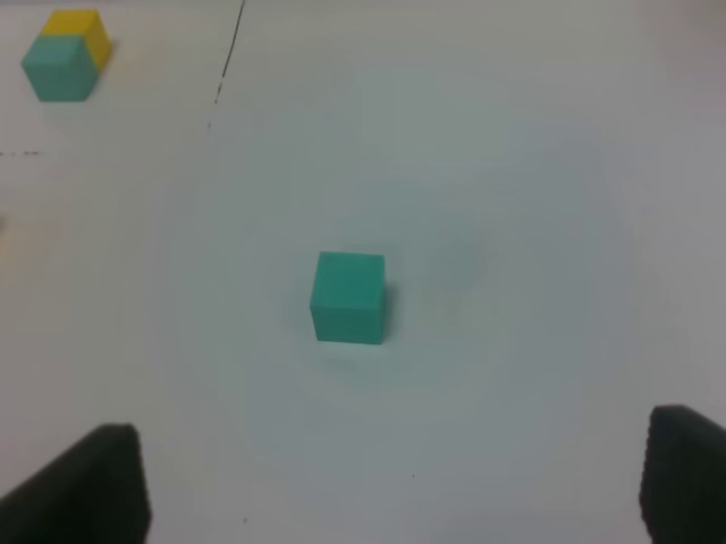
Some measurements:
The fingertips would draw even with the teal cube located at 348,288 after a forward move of 210 mm.
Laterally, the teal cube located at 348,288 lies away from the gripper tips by 4 mm left.
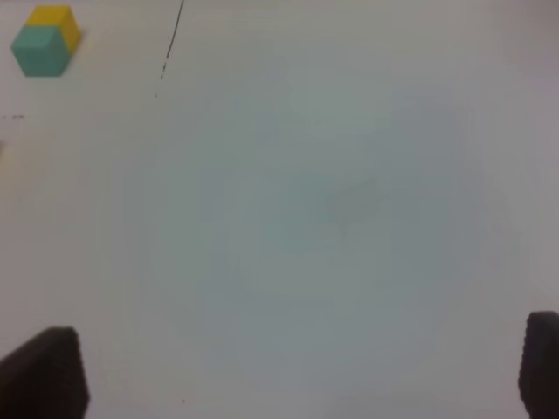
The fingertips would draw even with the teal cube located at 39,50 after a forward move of 394 mm.
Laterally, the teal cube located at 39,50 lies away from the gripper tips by 202 mm left.
